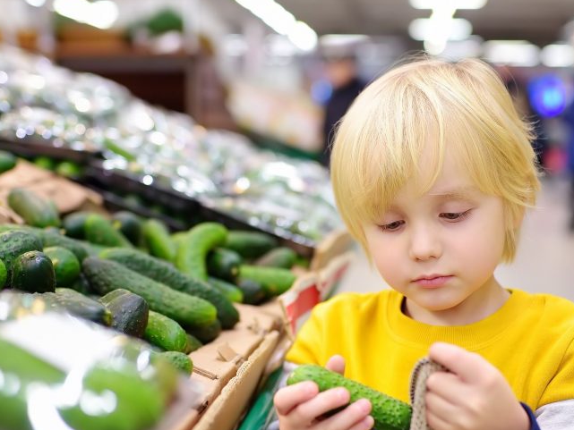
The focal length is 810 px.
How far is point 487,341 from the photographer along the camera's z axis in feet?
3.66

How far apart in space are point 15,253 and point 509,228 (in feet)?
2.61

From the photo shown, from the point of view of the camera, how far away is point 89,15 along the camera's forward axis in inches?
338

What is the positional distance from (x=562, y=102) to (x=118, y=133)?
2566 cm

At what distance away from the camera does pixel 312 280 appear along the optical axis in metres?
2.05

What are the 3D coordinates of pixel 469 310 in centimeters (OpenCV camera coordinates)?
(26, 14, 115)

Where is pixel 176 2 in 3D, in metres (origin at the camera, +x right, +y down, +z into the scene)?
(-1.06, -2.06, 7.95)

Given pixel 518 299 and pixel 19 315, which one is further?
pixel 518 299

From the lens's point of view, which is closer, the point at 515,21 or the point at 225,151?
the point at 225,151

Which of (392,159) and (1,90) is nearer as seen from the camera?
(392,159)

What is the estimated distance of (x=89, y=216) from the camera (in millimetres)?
2052

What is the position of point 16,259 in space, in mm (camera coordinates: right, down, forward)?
(-442, 74, 1326)

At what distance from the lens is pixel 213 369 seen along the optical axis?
133 centimetres

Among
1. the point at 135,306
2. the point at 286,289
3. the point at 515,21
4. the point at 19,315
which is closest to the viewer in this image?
the point at 19,315

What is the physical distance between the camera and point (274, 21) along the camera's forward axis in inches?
775

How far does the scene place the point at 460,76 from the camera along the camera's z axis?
1112mm

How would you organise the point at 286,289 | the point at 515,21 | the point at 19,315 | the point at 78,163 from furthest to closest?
the point at 515,21
the point at 78,163
the point at 286,289
the point at 19,315

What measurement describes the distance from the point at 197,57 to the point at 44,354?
5.14 metres

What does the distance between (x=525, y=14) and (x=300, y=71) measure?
887 cm

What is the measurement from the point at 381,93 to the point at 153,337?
1.98ft

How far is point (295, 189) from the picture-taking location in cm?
323

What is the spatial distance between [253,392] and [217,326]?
9.2 inches

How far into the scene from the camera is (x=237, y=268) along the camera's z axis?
2.08 meters
